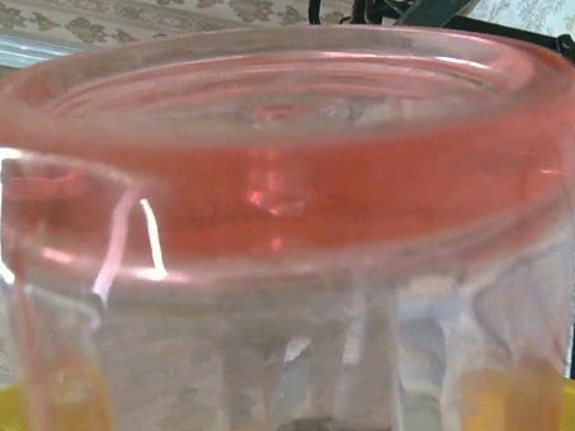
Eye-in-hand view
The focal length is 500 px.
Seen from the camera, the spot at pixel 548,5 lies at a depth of 51cm.
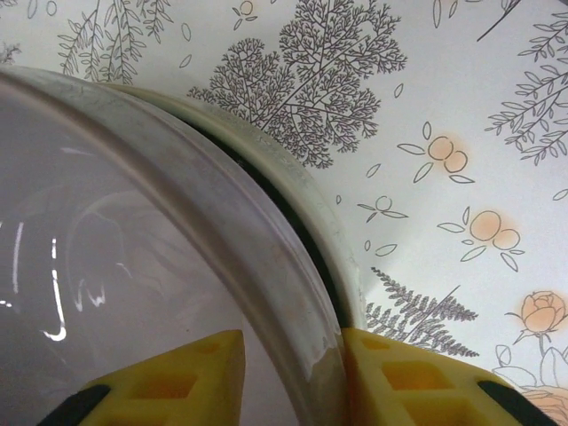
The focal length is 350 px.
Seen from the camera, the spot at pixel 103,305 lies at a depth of 17cm.
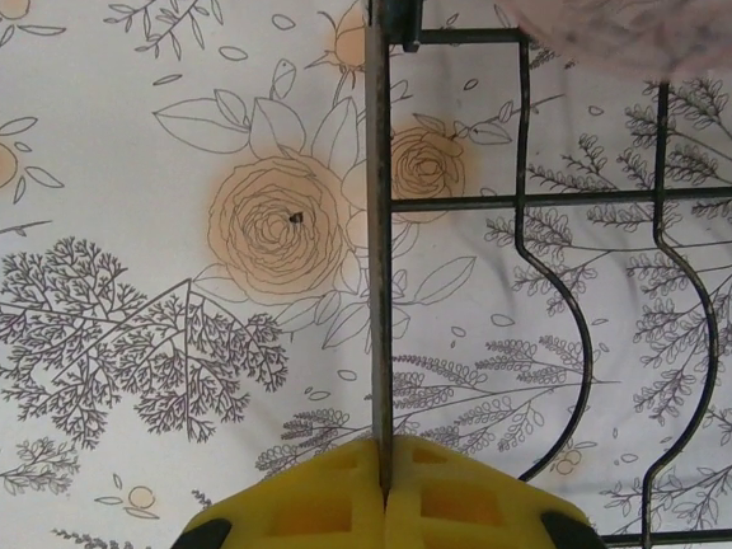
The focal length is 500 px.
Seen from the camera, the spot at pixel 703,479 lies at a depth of 15cm.
